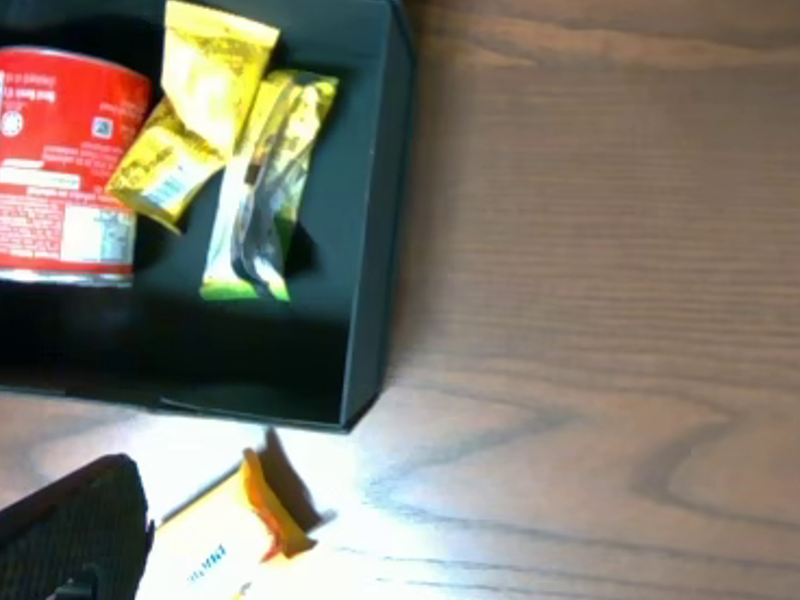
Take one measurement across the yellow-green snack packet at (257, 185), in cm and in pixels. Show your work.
Real size ≈ 3.6 cm
Edges: (225, 178), (301, 196)
Apparent size = √((301 − 225)² + (196 − 178)²) = 78 px
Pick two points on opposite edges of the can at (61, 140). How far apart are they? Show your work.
Real size ≈ 9.9 cm
Edges: (45, 282), (72, 55)
Apparent size = √((72 − 45)² + (282 − 55)²) = 229 px
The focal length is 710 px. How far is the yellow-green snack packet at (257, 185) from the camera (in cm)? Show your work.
Distance = focal length × real size / apparent size = 710 × 3.6 / 78 = 32.8 cm
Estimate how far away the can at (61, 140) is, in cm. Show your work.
Distance = focal length × real size / apparent size = 710 × 9.9 / 229 = 30.7 cm
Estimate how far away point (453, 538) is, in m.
0.361
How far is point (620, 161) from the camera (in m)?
0.365
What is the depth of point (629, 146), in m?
0.365
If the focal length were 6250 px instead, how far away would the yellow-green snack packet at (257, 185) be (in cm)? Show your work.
Distance = focal length × real size / apparent size = 6250 × 3.6 / 78 = 288.5 cm
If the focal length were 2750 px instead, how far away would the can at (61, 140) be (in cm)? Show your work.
Distance = focal length × real size / apparent size = 2750 × 9.9 / 229 = 118.9 cm
